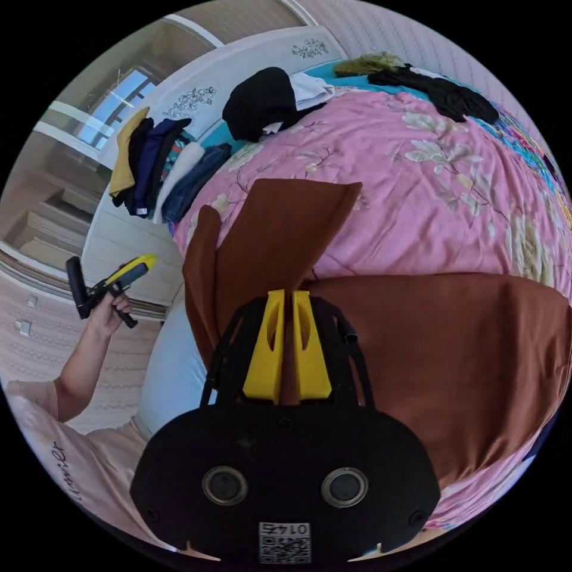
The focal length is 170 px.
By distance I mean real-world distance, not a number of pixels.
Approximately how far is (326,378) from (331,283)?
13.1 centimetres

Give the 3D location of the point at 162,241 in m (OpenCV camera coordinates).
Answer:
(-0.884, -0.365, 1.006)

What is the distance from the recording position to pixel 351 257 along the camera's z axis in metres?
0.19

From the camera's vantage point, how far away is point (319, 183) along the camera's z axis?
0.716ft

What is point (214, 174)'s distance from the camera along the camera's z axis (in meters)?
0.42

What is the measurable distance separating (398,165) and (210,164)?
1.678 ft

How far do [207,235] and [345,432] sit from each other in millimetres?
351

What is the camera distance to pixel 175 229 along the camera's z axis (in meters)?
0.50

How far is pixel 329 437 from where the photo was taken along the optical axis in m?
0.04

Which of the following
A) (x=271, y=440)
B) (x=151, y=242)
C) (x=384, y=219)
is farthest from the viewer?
(x=151, y=242)

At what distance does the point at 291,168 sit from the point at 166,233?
1136 mm

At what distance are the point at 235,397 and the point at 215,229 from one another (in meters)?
0.33

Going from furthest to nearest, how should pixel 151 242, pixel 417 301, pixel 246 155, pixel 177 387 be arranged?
pixel 151 242
pixel 246 155
pixel 177 387
pixel 417 301

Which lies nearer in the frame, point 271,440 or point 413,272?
point 271,440

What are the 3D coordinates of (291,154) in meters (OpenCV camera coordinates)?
(0.015, -0.293, 0.289)

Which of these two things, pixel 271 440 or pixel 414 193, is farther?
pixel 414 193

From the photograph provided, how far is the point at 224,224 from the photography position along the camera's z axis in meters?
0.32

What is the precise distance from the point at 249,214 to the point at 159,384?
0.39 m

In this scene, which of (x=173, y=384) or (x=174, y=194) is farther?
(x=174, y=194)

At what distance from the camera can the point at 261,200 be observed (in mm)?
266

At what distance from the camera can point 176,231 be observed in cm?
47.5

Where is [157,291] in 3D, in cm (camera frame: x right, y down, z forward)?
(-110.4, -0.5, 122.2)

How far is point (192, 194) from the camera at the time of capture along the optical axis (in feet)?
1.45
